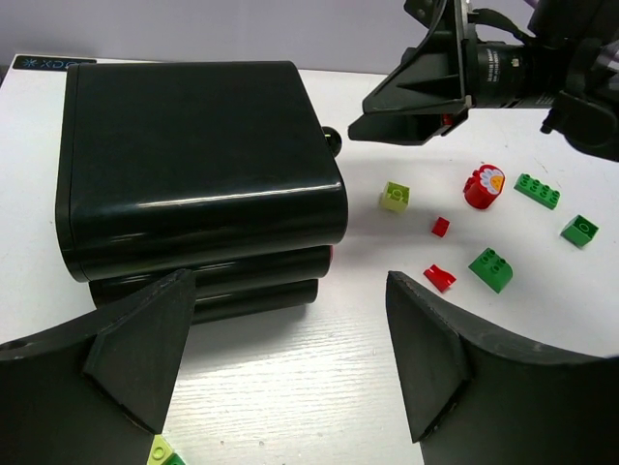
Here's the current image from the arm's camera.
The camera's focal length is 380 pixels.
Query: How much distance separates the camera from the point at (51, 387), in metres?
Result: 0.067 metres
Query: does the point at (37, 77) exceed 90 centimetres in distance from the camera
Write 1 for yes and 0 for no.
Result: 0
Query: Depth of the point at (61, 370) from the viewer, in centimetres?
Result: 6.9 centimetres
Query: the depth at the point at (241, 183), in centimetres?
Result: 26.1 centimetres
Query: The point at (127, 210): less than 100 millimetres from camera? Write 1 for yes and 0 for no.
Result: 0
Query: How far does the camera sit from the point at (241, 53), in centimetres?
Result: 62.2 centimetres
